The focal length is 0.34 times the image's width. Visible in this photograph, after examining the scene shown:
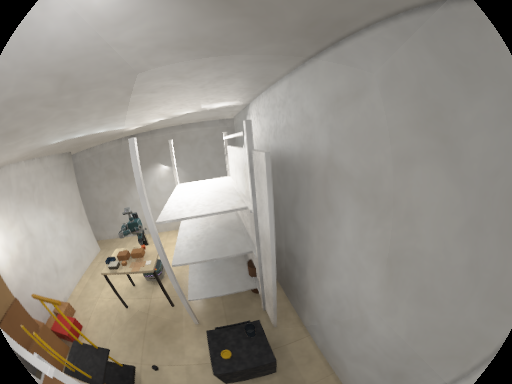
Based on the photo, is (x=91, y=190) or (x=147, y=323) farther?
(x=91, y=190)

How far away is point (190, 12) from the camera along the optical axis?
37.6 cm

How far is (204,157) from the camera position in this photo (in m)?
4.122

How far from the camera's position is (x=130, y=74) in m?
0.728

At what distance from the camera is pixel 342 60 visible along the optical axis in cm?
67.0

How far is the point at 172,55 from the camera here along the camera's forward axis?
0.688 m

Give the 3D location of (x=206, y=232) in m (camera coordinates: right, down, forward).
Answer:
(-0.680, 0.556, 2.294)

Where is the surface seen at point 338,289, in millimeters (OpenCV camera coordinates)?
(607, 717, 1050)

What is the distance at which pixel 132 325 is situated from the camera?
1540 millimetres

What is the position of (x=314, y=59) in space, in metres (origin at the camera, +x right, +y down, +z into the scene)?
(0.384, -0.870, 0.874)

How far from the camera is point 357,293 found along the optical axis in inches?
33.52

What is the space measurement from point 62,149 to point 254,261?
13.733 ft

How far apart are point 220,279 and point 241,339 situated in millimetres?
1060

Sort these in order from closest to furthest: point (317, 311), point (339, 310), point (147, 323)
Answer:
point (339, 310), point (317, 311), point (147, 323)

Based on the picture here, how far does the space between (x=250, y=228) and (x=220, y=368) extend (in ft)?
5.057

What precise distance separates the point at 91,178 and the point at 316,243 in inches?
213.38

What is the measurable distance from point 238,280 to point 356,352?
67.83 inches

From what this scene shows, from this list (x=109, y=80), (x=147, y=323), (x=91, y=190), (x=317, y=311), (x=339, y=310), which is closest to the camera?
(x=109, y=80)

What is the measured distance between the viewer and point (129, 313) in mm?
1731

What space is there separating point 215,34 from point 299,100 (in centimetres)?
80.5

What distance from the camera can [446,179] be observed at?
34.4 centimetres

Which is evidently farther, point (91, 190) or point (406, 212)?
point (91, 190)

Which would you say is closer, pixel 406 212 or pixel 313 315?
pixel 406 212
